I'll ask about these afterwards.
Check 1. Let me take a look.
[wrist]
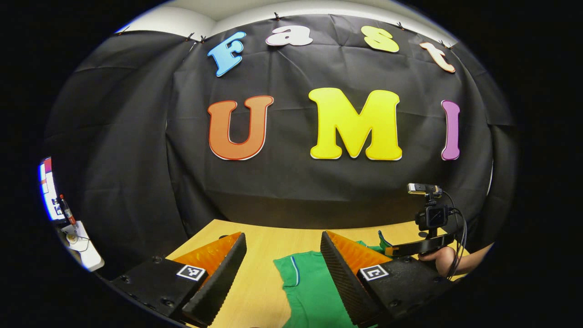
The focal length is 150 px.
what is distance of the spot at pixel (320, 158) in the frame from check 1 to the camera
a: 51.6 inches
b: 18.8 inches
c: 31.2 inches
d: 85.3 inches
b

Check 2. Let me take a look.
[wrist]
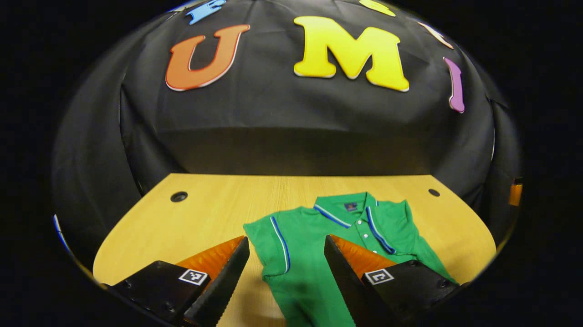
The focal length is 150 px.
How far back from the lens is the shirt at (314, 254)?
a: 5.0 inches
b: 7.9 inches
b

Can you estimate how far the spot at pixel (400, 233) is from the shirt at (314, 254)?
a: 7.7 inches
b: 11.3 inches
a

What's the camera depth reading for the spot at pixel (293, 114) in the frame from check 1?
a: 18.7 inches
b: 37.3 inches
a

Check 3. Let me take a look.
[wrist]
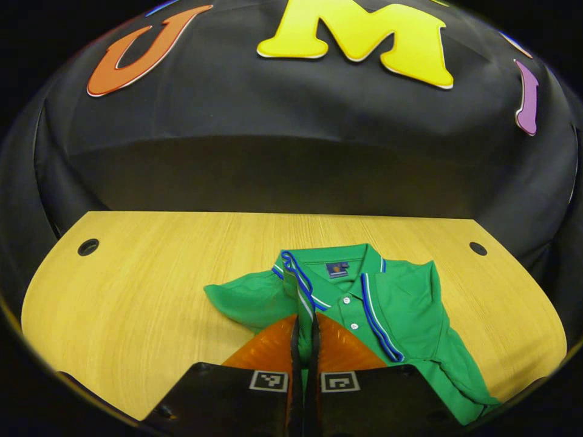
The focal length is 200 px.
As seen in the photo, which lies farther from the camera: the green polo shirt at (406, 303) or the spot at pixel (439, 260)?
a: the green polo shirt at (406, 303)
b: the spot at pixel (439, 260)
b

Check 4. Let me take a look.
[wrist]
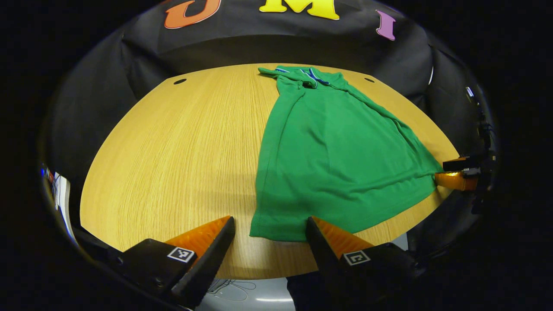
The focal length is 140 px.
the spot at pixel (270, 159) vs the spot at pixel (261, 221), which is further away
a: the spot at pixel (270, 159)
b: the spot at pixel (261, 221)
a

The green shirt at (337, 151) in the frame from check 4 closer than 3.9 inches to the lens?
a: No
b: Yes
a

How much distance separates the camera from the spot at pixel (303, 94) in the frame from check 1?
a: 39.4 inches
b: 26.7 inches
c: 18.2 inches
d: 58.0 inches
c

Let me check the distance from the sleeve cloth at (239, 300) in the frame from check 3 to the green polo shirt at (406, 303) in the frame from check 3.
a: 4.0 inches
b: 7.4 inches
b

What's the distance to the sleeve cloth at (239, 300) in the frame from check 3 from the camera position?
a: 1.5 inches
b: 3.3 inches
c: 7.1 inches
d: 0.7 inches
c

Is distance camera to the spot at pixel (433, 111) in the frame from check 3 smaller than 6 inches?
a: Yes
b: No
b

